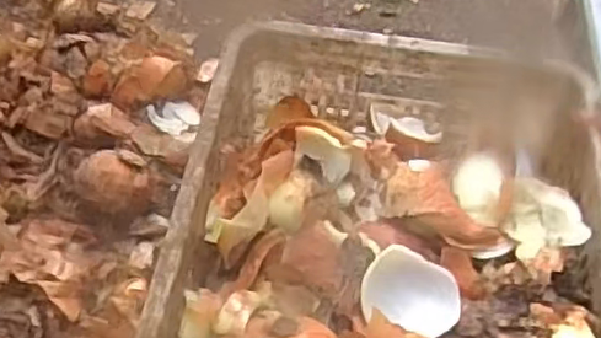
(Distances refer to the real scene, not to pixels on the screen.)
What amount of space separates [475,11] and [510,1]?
2.65 inches

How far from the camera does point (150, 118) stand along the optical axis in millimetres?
1059

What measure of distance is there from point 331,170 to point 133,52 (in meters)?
0.53

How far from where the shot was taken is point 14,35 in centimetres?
110.2

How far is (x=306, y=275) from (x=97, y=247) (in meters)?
0.41

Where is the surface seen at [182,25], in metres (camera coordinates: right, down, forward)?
(-0.181, -0.221, 1.221)

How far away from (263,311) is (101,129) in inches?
18.70

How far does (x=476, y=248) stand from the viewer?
2.119 feet

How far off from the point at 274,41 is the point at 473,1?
0.60 metres

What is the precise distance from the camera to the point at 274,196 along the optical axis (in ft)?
2.22

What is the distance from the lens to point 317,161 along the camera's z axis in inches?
27.54

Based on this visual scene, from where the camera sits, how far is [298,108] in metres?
0.83

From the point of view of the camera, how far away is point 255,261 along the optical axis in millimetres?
662

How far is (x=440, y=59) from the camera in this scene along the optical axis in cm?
79.0

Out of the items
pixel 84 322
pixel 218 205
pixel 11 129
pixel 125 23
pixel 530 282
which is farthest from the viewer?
pixel 125 23

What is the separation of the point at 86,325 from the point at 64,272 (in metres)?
0.07

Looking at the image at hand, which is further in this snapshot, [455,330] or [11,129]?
[11,129]

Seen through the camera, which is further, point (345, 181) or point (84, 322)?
point (84, 322)

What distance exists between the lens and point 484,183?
65.1 cm

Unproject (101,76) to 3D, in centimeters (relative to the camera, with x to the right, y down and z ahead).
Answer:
(-26.8, -12.4, 107.3)

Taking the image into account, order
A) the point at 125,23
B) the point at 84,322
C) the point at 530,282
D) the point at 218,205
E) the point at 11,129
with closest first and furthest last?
the point at 530,282 → the point at 218,205 → the point at 84,322 → the point at 11,129 → the point at 125,23

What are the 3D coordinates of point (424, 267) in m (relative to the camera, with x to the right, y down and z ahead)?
(0.098, 0.077, 0.631)

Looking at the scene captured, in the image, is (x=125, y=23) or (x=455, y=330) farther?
(x=125, y=23)
